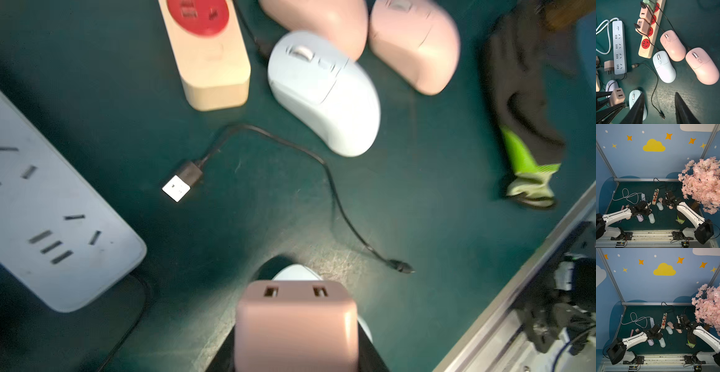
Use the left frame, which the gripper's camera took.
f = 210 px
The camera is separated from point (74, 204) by 109 mm.
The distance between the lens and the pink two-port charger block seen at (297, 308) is 67 mm.
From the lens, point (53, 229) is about 102 mm away.
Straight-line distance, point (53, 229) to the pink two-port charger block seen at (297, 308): 126 mm.
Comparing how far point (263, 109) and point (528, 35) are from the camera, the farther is point (528, 35).
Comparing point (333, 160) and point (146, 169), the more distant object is point (333, 160).
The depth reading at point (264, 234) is 165 mm.
